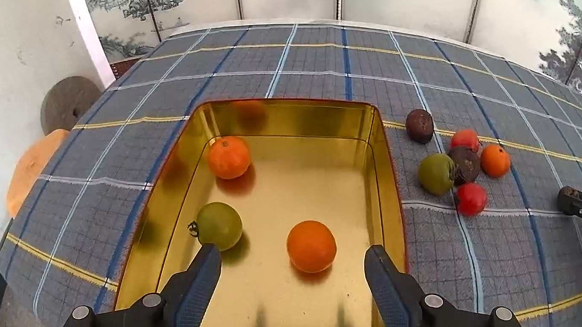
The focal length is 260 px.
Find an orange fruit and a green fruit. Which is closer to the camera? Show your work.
Orange fruit: pixel (312, 248), depth ≈ 16.3 cm
Green fruit: pixel (435, 170), depth ≈ 20.3 cm
Comparison: 16.3 < 20.3
Closer: orange fruit
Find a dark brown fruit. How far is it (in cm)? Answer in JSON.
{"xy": [419, 121], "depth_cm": 25.0}
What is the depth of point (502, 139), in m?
0.26
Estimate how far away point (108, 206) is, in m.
0.23
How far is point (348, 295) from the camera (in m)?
0.17
